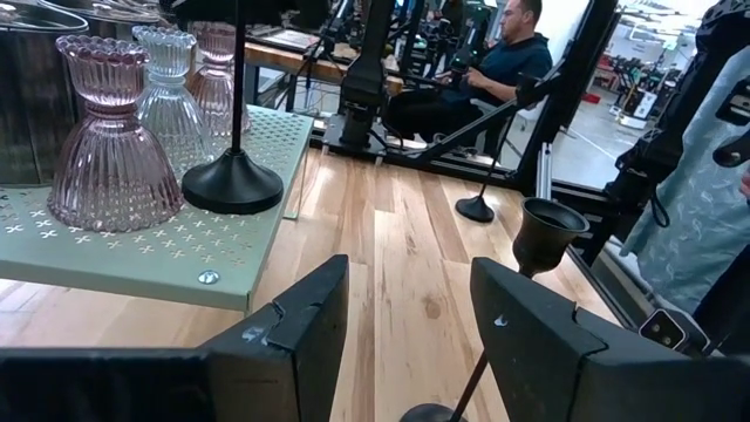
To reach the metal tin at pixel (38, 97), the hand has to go left.
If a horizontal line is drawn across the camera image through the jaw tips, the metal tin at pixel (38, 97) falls above it.
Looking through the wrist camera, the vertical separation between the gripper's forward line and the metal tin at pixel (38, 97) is 4.5 cm up.
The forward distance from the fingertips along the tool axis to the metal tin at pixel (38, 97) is 12.1 cm.
